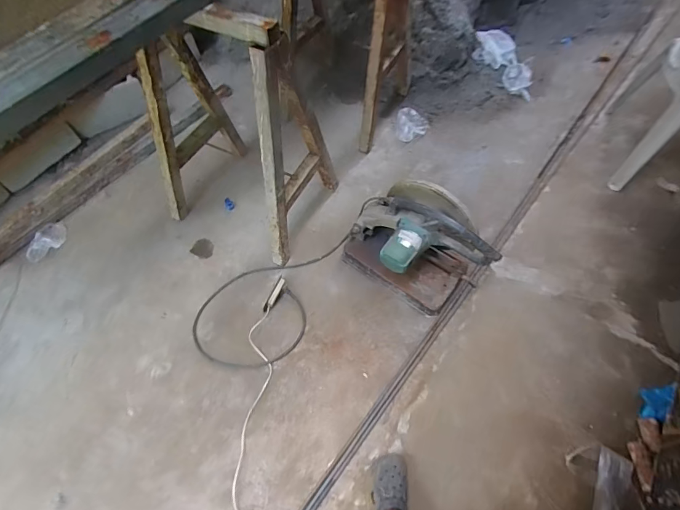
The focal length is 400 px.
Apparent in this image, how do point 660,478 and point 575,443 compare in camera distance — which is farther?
point 575,443

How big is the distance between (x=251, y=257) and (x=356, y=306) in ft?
1.642

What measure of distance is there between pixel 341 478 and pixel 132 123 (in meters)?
1.900

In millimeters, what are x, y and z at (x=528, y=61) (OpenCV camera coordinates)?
(983, -1010, 2132)

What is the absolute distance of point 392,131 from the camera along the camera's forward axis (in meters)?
1.947

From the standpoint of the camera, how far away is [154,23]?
1011mm

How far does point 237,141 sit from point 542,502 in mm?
1747

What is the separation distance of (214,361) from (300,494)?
53.3cm

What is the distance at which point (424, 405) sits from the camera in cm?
131.3

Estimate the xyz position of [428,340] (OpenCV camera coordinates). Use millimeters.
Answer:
(318, 312, 1446)

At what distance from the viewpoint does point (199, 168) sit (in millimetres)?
1662

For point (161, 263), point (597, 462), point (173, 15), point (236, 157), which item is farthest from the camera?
point (236, 157)

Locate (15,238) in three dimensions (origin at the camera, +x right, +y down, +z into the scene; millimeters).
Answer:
(-1420, -72, 1687)

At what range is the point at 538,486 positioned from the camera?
1.173m

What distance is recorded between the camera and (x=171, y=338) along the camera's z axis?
146.7 cm

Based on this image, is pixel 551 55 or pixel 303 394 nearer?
pixel 303 394

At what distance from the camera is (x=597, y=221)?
1644mm

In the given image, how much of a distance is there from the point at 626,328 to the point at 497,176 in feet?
2.570

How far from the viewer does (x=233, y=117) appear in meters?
2.012

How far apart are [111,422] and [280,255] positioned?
32.48 inches

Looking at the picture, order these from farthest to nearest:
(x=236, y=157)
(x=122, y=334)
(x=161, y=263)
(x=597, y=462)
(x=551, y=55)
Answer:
(x=551, y=55)
(x=236, y=157)
(x=161, y=263)
(x=122, y=334)
(x=597, y=462)

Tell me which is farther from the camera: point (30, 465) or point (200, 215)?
point (200, 215)

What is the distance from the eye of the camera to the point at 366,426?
50.99 inches
